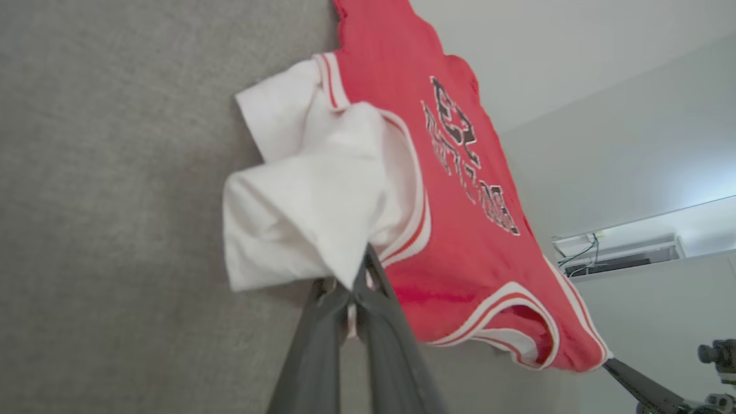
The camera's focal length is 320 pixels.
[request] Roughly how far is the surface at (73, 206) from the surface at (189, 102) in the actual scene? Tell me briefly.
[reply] Somewhere around 2.3 inches.
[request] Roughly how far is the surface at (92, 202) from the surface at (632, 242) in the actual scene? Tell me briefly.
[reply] Somewhere around 75.1 inches.
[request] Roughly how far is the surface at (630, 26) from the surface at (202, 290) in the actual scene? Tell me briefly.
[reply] Somewhere around 31.6 inches.
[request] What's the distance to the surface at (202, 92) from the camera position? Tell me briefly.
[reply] Roughly 5.3 inches from the viewpoint.
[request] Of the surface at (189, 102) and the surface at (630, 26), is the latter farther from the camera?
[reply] yes
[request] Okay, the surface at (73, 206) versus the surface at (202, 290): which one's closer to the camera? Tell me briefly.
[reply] The surface at (73, 206) is closer.
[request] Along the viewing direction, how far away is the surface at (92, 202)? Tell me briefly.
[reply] 3.9 inches from the camera.
